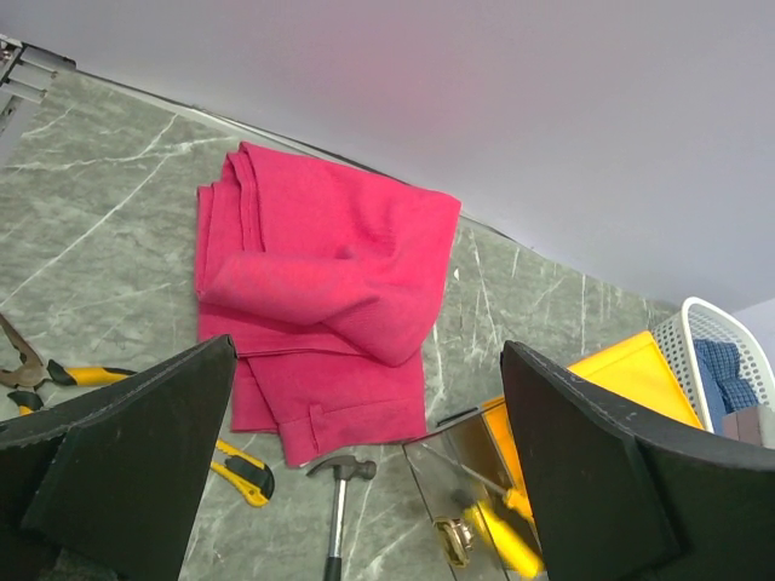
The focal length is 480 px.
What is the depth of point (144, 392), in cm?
9.6
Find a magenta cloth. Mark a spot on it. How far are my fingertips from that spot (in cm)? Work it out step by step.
Where the fingertips would meet: at (367, 349), depth ≈ 14.9 cm
Magenta cloth: at (337, 283), depth ≈ 43.7 cm
Forward = object depth − fingertip depth = 43.7 − 14.9 = 28.8 cm
Right of the fingertips ≈ -3.9 cm
Down from the fingertips ≈ -2.7 cm
Straight-line distance = √(forward² + right² + down²) = √(28.8² + (-3.9)² + (-2.7)²) = 29.2 cm
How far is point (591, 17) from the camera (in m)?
0.447
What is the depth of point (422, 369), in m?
0.528
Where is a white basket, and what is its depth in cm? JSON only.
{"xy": [700, 320], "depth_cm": 80.7}
